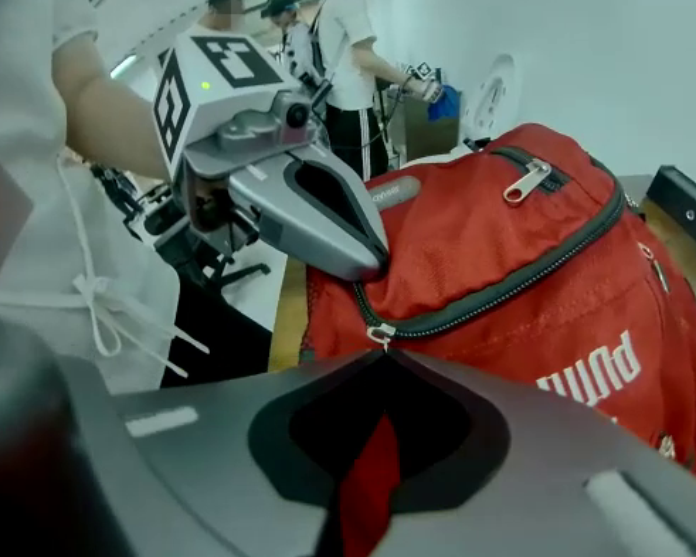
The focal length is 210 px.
Given 8 inches, is the dark zipper track at <502, 282> nearer the camera than that? Answer: yes
camera to the spot at <270, 206> longer than camera to the spot at <413, 148>? Answer: no
What's the distance from my viewpoint to the spot at <499, 146>? Answer in a sentence. Answer: The depth is 5.5 inches.
If I'm looking through this camera, how far away is the spot at <253, 278>? Answer in a sentence. Answer: I'd estimate 70.7 inches.
For this image, determine the depth of the spot at <278, 75>. Answer in a sentence. Answer: I'd say 4.6 inches.
